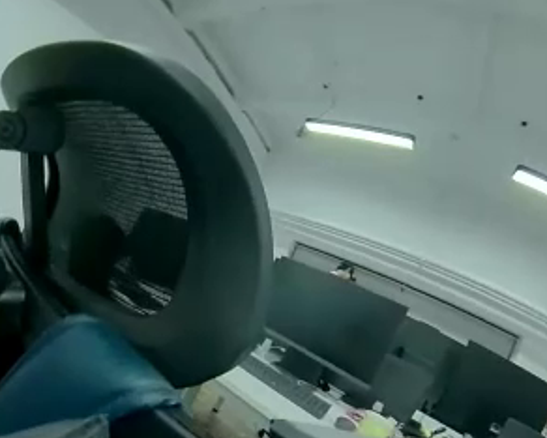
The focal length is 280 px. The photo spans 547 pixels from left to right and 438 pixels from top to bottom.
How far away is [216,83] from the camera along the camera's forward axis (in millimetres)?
3688

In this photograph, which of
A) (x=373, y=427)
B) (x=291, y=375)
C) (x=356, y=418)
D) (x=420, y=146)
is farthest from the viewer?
(x=420, y=146)

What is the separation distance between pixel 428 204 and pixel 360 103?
1.513m

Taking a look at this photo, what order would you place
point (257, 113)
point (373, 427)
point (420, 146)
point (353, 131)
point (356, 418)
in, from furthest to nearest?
1. point (257, 113)
2. point (420, 146)
3. point (353, 131)
4. point (356, 418)
5. point (373, 427)

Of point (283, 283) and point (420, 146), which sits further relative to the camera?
point (420, 146)

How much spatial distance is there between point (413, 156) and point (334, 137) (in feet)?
3.571

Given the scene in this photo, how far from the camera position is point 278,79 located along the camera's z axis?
11.870 ft

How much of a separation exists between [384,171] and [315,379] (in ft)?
11.904

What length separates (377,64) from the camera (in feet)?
9.283

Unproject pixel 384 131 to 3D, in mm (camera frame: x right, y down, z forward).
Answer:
(1098, -861, 2892)

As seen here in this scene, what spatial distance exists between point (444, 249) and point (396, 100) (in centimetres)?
178.0

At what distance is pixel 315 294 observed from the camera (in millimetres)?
1090

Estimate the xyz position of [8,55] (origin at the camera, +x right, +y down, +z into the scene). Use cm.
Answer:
(-194.2, -149.6, 157.3)

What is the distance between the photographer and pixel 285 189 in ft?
15.098

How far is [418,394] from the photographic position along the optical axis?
1.009 metres

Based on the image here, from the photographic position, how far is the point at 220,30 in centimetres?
309.1

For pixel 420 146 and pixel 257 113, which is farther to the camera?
pixel 257 113

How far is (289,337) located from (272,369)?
0.143m

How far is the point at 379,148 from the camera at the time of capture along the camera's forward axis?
12.971 feet

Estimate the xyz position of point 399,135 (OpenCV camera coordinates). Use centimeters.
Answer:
(121.6, -81.0, 281.2)

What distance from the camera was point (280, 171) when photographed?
478.1cm

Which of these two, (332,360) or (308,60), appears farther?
(308,60)

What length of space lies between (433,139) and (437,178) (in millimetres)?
626
